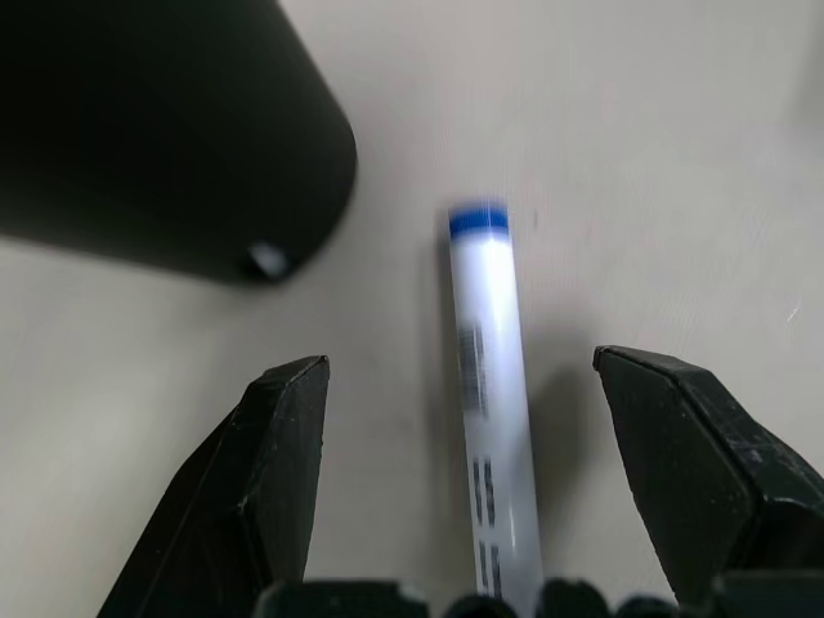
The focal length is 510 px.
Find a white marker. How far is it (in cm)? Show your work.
Location: (491, 354)
Opposite edges: (464, 412), (527, 407)
Span in the image = √((527 - 464)² + (412 - 407)²) = 63 px
True span ≈ 1.3 cm
Distance = focal length × true span / span in the image = 510 × 1.3 / 63 = 10.5 cm
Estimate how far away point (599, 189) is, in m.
0.120
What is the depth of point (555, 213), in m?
0.122
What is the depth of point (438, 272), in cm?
12.8
